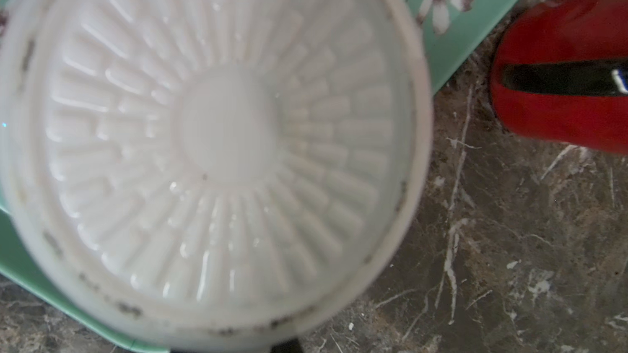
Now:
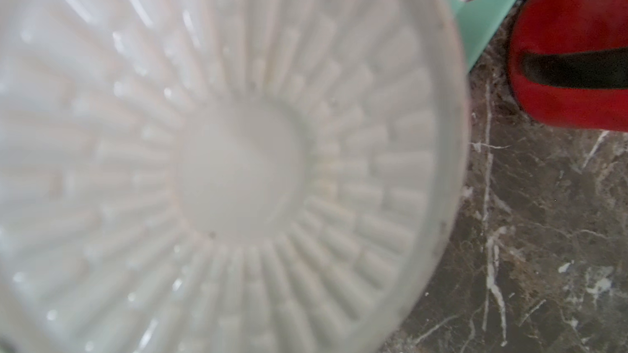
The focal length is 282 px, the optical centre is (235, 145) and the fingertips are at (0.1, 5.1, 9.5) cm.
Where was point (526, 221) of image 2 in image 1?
[486, 217]
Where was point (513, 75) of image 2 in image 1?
[493, 85]
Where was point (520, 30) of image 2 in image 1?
[504, 45]
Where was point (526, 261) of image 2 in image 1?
[481, 253]
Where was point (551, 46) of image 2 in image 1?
[527, 58]
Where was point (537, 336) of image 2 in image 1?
[480, 320]
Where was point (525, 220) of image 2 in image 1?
[485, 216]
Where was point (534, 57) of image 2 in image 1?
[512, 67]
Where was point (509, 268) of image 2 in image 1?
[466, 256]
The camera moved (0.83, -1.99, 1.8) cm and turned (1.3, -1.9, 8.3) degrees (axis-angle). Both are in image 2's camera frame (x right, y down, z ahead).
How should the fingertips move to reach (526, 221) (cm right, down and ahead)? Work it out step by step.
Match in image 1: (486, 217)
Lens distortion: small
With the camera's turn undone = (486, 217) rotated by (-1.3, 1.9, -8.3) degrees = (513, 187)
Parallax in y = 187 - 221 = -34 px
Pixels from centre = 187 - 145 = 42 px
Depth = (focal length * move down - pixels from centre * move ahead) / parallax = (282 * (-1.99) - 42 * 1.8) / (-34) = (-561.18 - 75.6) / (-34) = -636.78 / (-34) = 18.7 cm
Right of the camera ≈ 19.4 cm
Down from the camera ≈ 4.7 cm
Offset = (right, down, depth) - fingertips = (19.4, 4.7, 18.7) - (0.1, 5.1, 9.5) = (19.3, -0.4, 9.2) cm
Would closing now pinch that exact spot? no
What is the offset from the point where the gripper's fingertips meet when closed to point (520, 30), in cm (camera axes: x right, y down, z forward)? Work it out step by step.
Match in image 1: (504, 45)
Lens distortion: small
With the camera's turn undone = (504, 45) rotated by (-1.3, 1.9, -8.3) degrees = (502, 10)
Parallax in y = 10 - 30 = -20 px
Pixels from centre = 10 - 145 = -135 px
Depth = (focal length * move down - pixels from centre * move ahead) / parallax = (282 * (-1.99) - (-135) * 1.8) / (-20) = (-561.18 - (-243)) / (-20) = -318.18 / (-20) = 15.9 cm
Right of the camera ≈ 16.2 cm
Down from the camera ≈ -6.1 cm
Offset = (right, down, depth) - fingertips = (16.2, -6.1, 15.9) - (0.1, 5.1, 9.5) = (16.1, -11.2, 6.4) cm
Would closing now pinch that exact spot? no
